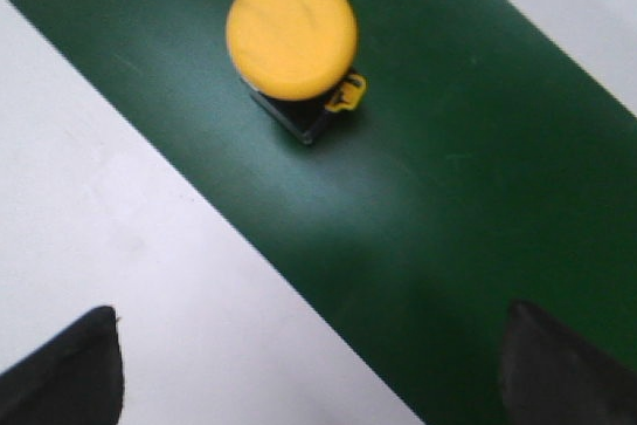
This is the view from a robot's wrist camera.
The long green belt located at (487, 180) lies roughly 13.9 cm from the fingertips.
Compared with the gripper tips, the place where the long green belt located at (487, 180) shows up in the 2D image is higher.
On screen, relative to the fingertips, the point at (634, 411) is lower.
